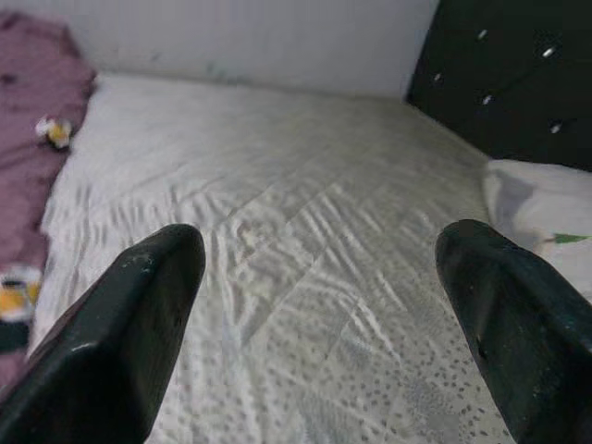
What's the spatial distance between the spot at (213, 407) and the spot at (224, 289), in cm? ~18.1cm
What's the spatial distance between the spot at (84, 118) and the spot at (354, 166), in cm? ~69.7cm
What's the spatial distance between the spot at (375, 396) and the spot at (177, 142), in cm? ~72.8cm
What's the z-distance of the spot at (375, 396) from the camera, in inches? ~18.5in
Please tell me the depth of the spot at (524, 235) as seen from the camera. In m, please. ~0.711m
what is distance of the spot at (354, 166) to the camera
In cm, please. ~101.1cm
